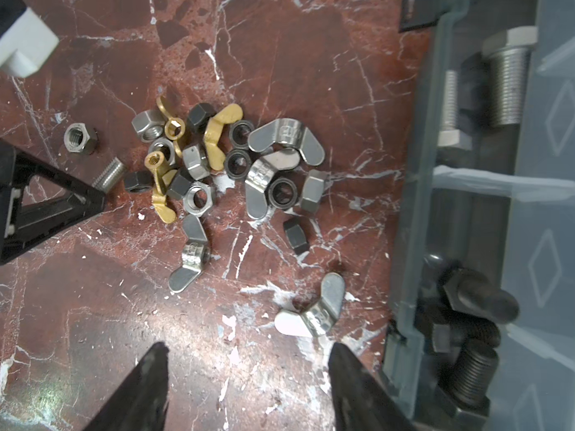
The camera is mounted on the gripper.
How wide is the silver nut at (80, 137), so I know how far to open the claw?
A. 7 centimeters
B. 3 centimeters
C. 14 centimeters
D. 1 centimeter
B. 3 centimeters

How long is it, the dark bolt at (466, 382)?
A. 6 centimeters
B. 3 centimeters
B. 3 centimeters

In the actual world, the silver nut at (80, 137) is how far from the dark bolt at (466, 382)?
A. 18 centimeters
B. 32 centimeters
C. 58 centimeters
D. 105 centimeters
B. 32 centimeters

From where this photo was taken, how far away is the dark bolt at (466, 382)?
A. 23 centimeters
B. 34 centimeters
C. 15 centimeters
D. 51 centimeters
C. 15 centimeters

What's the depth of the silver nut at (80, 137) in this frame?
A. 44 centimeters
B. 25 centimeters
B. 25 centimeters

